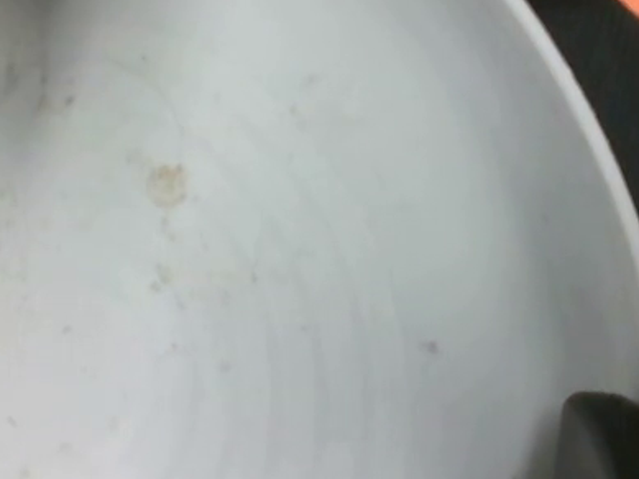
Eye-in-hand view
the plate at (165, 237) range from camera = 17.8 cm
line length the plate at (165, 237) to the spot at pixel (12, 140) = 3.8 cm
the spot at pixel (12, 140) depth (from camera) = 18.8 cm
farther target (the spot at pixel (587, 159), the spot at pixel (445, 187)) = the spot at pixel (445, 187)
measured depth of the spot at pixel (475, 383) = 14.7 cm
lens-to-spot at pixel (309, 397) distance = 16.5 cm
